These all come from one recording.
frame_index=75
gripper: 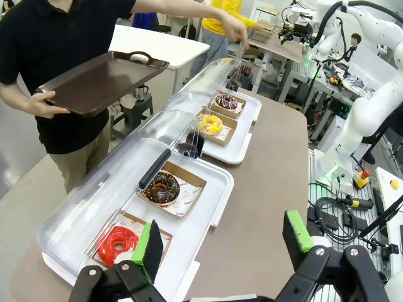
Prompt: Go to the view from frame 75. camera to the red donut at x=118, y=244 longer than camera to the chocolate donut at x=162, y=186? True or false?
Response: false

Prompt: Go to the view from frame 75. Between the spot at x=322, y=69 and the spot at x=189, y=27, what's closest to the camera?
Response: the spot at x=322, y=69

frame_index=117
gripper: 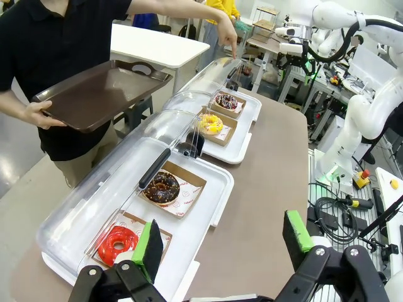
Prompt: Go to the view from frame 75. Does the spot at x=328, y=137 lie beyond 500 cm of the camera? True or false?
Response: false

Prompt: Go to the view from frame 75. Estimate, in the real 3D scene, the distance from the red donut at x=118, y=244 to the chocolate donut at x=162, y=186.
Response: 18.1 cm

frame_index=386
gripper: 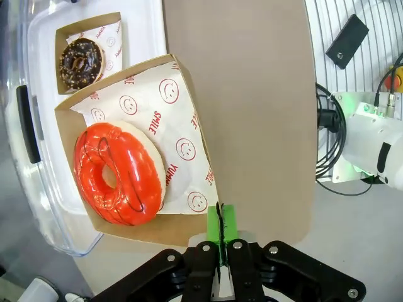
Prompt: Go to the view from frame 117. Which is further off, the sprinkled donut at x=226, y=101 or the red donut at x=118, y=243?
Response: the sprinkled donut

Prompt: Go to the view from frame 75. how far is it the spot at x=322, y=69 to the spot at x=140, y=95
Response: 216.7 cm

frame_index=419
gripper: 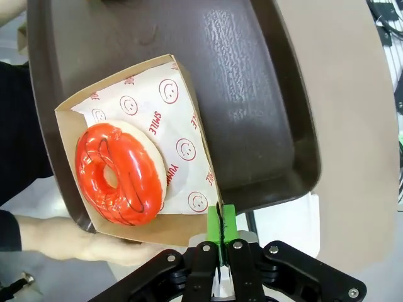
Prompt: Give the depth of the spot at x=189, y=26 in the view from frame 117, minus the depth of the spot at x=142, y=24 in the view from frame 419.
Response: 322.6 cm

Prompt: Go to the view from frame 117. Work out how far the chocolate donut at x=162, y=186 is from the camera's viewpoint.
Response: 54.9 cm

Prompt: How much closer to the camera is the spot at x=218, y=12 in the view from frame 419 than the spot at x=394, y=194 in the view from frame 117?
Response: 65.9 cm

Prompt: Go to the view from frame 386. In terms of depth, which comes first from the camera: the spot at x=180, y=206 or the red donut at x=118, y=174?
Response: the red donut at x=118, y=174

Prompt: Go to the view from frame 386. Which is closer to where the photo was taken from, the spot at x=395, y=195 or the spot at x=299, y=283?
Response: the spot at x=299, y=283

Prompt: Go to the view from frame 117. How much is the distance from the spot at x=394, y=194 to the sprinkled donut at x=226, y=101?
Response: 102.3 cm

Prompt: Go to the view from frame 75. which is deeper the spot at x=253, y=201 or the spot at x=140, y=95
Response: the spot at x=140, y=95

